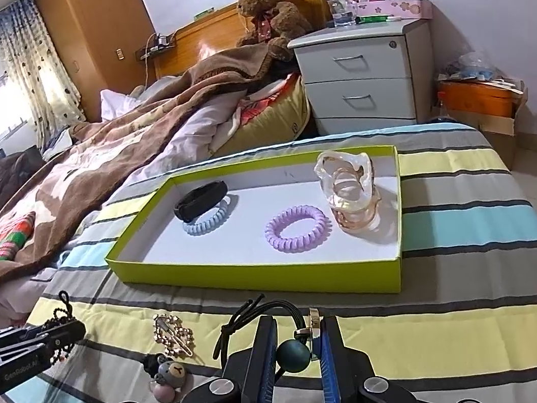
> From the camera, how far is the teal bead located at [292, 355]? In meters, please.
It's 0.116 m away.
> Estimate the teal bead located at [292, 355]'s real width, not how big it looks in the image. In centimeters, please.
Somewhere near 1.4 cm.
